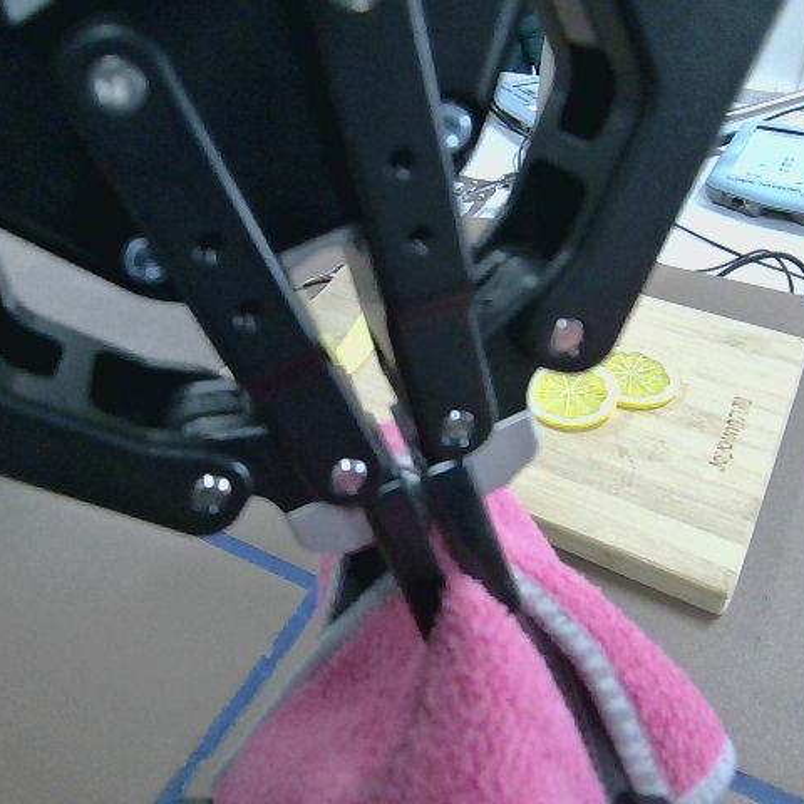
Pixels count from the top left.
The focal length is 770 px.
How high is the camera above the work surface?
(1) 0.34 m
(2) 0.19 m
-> 1
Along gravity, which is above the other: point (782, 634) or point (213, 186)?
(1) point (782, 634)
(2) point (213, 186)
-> 2
